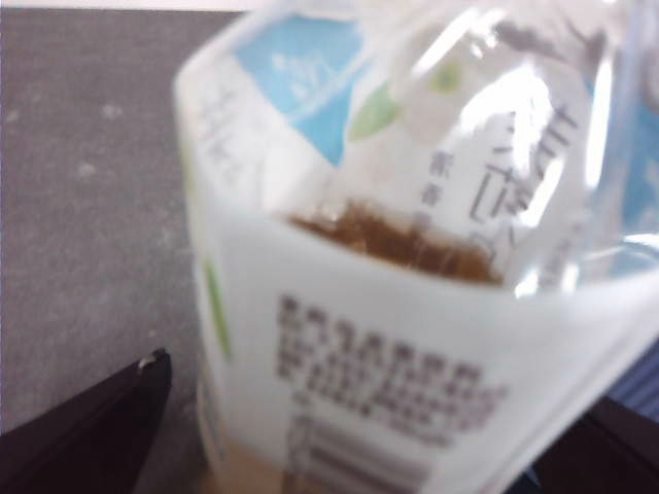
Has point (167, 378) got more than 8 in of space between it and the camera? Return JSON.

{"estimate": false}

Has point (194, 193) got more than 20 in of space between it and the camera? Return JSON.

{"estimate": false}

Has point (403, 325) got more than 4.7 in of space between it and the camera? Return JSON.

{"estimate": true}

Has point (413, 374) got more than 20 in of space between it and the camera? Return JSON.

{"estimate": false}

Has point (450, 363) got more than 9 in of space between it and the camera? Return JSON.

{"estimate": false}

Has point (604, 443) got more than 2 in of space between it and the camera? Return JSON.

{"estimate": true}

